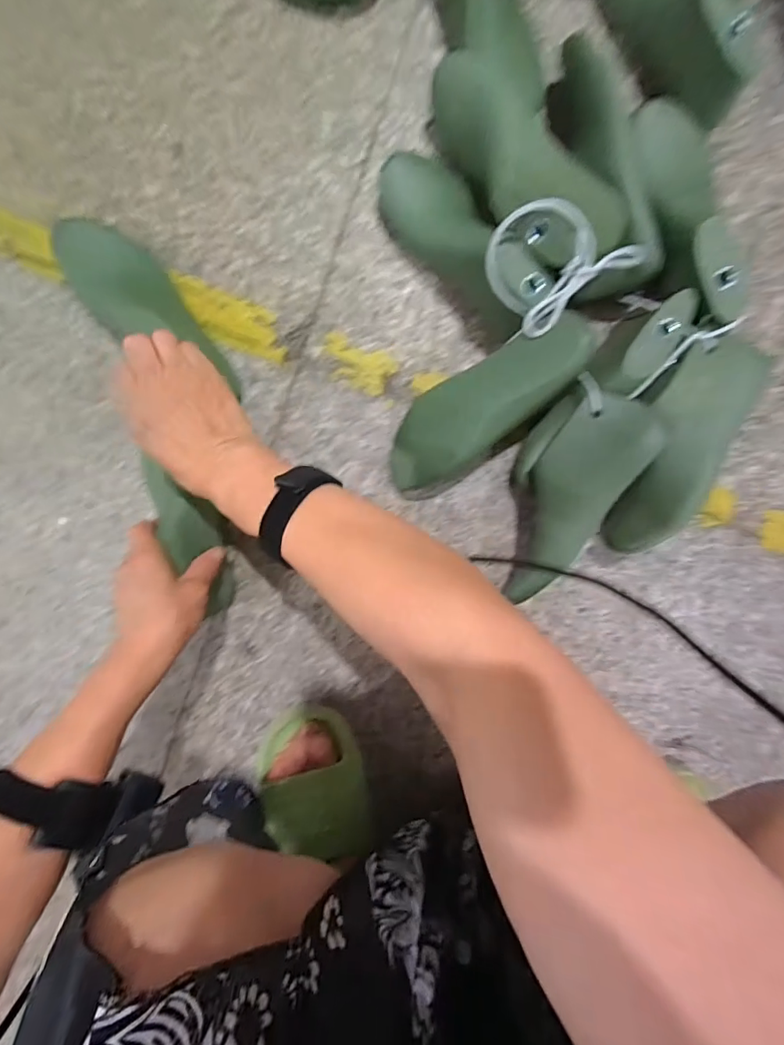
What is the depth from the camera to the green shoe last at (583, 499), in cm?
41.9
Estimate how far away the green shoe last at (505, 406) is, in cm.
40.6
